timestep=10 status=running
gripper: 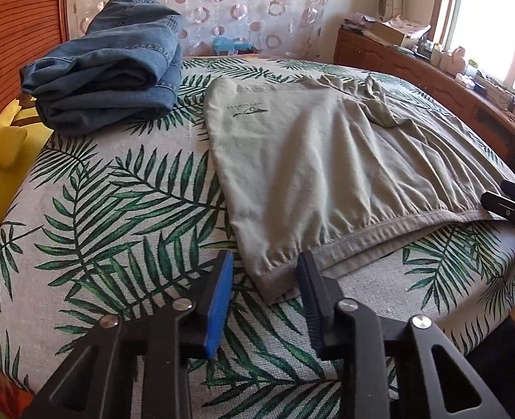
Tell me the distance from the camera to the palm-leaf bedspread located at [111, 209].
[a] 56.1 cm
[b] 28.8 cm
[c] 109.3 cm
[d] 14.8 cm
d
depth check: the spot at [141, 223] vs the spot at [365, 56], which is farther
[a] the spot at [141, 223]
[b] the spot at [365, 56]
b
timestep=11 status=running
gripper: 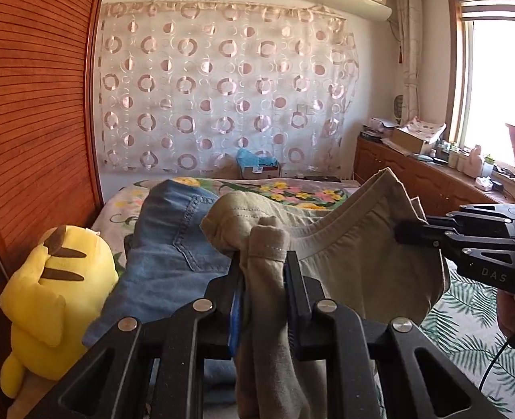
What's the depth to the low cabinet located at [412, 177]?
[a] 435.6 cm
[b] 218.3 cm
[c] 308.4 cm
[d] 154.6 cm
d
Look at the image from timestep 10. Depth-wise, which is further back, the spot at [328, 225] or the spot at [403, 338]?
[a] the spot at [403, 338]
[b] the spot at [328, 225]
b
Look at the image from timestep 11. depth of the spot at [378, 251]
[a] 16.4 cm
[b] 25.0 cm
a
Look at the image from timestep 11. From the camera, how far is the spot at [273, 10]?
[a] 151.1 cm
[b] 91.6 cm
a
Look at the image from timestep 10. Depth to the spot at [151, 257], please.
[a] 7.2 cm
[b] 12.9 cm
b
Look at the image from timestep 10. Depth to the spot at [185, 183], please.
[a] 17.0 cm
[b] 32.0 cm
a
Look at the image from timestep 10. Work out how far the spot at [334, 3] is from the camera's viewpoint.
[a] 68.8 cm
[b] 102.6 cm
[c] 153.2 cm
c
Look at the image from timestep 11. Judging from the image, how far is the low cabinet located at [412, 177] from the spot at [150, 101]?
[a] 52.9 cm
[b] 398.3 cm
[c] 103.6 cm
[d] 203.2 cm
d
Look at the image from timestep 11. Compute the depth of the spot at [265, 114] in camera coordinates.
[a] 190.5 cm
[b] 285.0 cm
a
